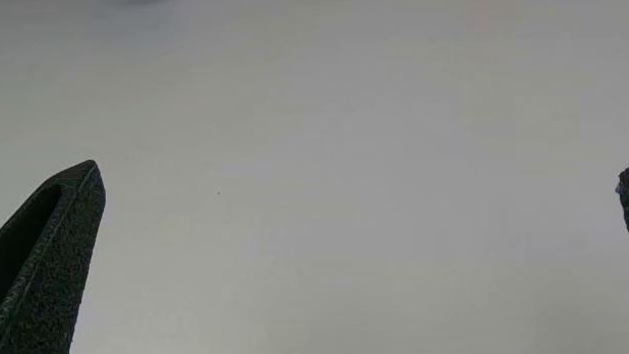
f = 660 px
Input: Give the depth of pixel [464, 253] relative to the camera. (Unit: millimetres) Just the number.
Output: 286
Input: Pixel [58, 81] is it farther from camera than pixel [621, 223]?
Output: yes
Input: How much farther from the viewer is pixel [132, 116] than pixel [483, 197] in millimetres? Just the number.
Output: 83
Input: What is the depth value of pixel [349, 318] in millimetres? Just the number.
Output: 263
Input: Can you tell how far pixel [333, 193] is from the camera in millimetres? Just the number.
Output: 324
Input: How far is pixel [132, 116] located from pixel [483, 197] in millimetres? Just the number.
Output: 212
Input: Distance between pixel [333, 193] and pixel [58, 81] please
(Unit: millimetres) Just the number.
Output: 224
